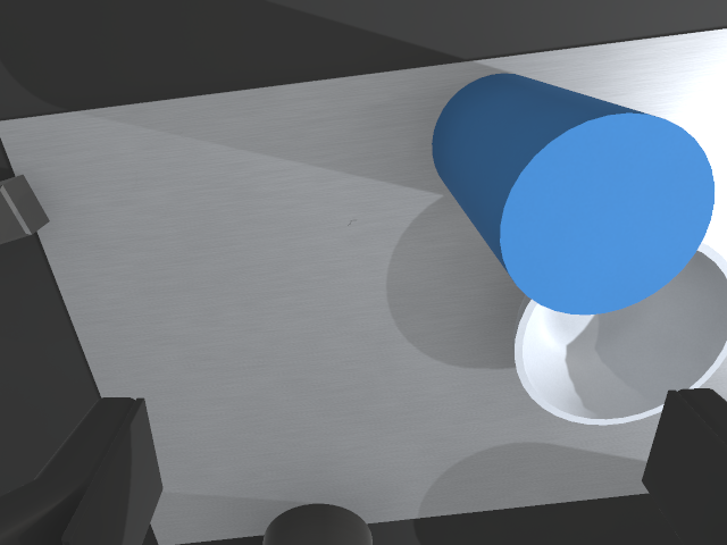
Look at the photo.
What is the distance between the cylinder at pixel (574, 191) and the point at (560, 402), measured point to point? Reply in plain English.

Looks like 130 millimeters.

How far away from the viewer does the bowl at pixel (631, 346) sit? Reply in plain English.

I'd estimate 233 millimeters.

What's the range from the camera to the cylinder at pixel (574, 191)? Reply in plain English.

About 118 millimeters.

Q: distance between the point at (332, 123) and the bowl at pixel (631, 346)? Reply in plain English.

About 156 millimeters, straight-line.

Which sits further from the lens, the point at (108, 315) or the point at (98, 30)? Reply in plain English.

The point at (108, 315) is further.

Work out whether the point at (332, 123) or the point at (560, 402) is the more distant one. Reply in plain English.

The more distant is the point at (560, 402).

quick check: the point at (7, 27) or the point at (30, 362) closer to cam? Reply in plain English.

Should be the point at (7, 27).

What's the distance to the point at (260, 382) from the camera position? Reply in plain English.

Its depth is about 237 millimeters.

